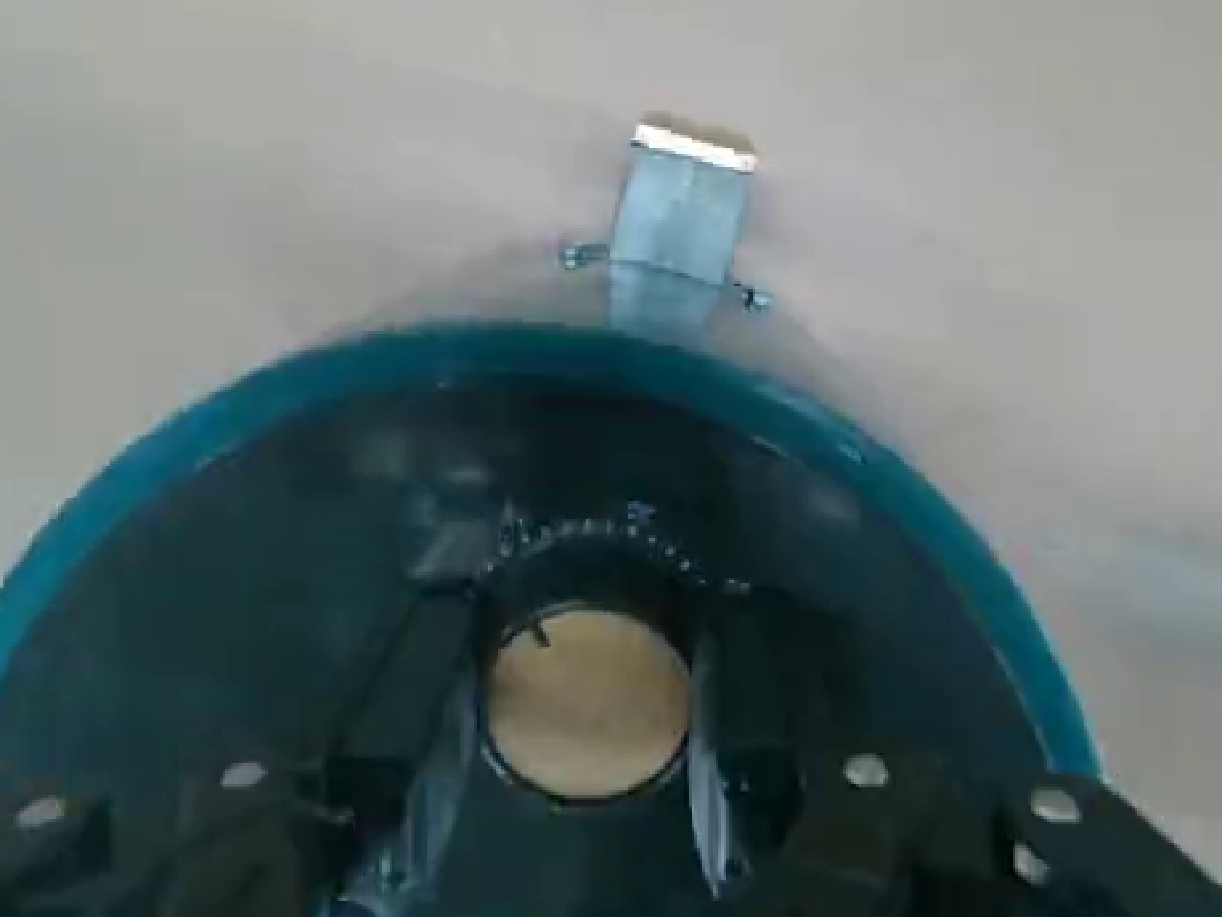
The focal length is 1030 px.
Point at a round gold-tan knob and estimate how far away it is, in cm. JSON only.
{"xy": [584, 695], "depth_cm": 15.1}
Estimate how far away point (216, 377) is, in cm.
43.3
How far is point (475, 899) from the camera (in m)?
0.175
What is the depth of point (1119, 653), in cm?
44.0
